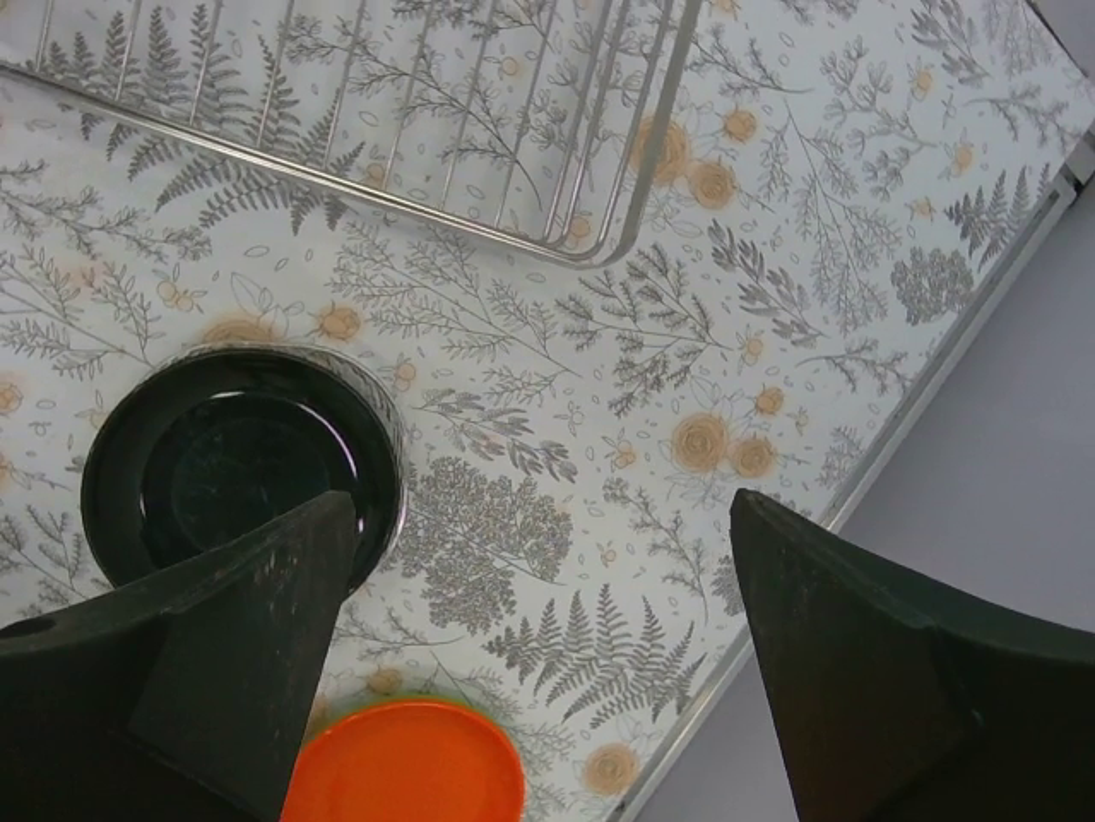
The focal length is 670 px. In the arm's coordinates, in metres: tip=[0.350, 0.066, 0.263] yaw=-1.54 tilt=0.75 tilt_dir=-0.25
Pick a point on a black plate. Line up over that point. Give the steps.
Black plate: pixel (230, 437)
Where the gripper would land: (442, 385)
Error right in the image ≈ -0.112 m
Error up in the image ≈ -0.022 m
Image right, in the arm's axes = (cos(yaw), sin(yaw)) = (cos(-1.54), sin(-1.54)) = (0.031, -1.000)
Image up, in the arm's axes = (-sin(yaw), cos(yaw)) = (1.000, 0.031)
Move = error right * image right + error up * image up = -0.112 * (0.031, -1.000) + (-0.022) * (1.000, 0.031) = (-0.025, 0.111) m
Goal = tip + move = (0.350, 0.066) + (-0.025, 0.111) = (0.325, 0.177) m
Distance to move = sqrt((-0.025)^2 + 0.111^2) = 0.114 m
Lined up before moving (within 0.02 m)? 0.114 >= 0.02, so no
